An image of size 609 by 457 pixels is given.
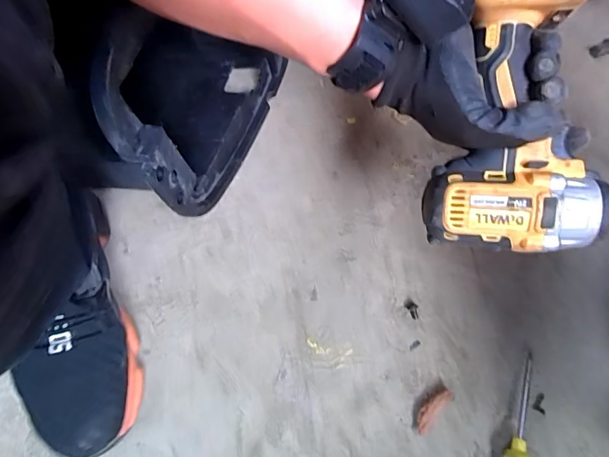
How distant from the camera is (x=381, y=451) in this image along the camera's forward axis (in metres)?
0.400

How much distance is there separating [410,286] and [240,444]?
0.784 feet

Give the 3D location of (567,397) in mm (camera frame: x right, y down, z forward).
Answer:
(271, 174, 422)

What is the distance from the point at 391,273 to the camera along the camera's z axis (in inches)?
18.20

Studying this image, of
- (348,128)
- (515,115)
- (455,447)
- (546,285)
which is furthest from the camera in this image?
(348,128)

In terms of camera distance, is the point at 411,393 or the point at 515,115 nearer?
the point at 515,115

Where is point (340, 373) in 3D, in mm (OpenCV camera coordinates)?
(37, 150, 424)

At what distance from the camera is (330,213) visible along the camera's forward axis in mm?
483

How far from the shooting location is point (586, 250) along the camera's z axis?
47.7 cm

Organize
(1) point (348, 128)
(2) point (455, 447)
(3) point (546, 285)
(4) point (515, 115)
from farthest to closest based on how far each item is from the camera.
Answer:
(1) point (348, 128)
(3) point (546, 285)
(2) point (455, 447)
(4) point (515, 115)

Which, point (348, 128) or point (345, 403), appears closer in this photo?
point (345, 403)

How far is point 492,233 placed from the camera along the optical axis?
29.0cm

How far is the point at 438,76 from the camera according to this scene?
27.9 centimetres

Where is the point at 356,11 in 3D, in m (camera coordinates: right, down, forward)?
(0.033, -0.136, 0.257)

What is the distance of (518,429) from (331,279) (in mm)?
236

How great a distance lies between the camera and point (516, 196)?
28.1cm

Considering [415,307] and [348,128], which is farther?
[348,128]

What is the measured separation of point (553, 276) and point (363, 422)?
27.0 centimetres

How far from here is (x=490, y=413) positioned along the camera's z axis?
413mm

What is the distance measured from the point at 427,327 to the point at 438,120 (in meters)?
0.244

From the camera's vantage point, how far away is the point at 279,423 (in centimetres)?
40.5

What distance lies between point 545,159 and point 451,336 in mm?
224

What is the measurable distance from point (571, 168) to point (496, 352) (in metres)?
0.228
